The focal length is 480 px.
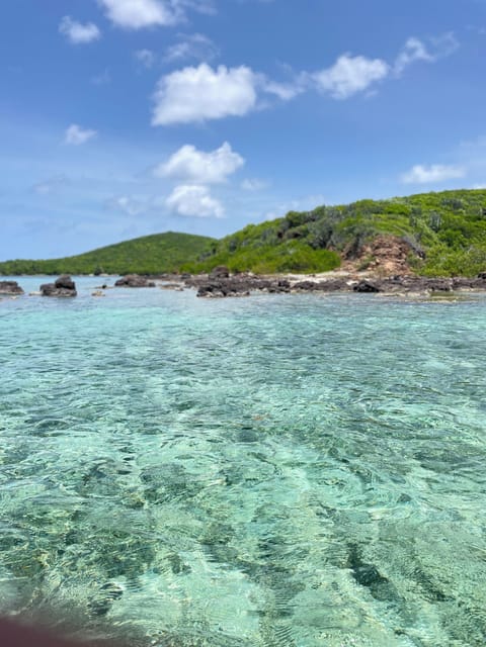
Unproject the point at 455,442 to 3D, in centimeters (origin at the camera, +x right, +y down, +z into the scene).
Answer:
(377, 212, 845)

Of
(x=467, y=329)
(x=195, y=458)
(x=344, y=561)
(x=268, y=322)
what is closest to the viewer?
(x=344, y=561)

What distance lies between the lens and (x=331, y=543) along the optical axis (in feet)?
17.9

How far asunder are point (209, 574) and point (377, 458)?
3832mm

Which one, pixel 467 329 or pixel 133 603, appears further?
pixel 467 329

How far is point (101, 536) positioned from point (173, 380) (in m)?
7.66

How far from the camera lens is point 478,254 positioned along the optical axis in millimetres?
59625

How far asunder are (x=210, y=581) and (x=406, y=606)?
6.25 ft

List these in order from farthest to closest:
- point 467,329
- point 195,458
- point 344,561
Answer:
point 467,329 > point 195,458 > point 344,561

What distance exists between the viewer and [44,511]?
245 inches

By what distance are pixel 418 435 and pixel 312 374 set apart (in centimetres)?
506

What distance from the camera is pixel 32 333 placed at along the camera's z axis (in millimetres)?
23266

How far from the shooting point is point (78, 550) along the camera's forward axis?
535cm

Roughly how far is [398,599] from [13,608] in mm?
3604

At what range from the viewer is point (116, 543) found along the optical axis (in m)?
5.48

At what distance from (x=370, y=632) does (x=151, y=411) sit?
711 centimetres

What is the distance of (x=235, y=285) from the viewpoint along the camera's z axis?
51344mm

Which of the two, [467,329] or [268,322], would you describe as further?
[268,322]

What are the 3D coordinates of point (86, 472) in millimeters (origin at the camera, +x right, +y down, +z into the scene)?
(-2439, 2328, 7410)

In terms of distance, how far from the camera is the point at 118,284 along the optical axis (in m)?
74.9

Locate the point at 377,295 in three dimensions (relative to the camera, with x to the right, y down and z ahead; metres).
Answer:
(11.78, -2.45, 41.75)

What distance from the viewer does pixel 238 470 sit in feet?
24.5

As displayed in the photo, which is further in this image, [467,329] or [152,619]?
[467,329]
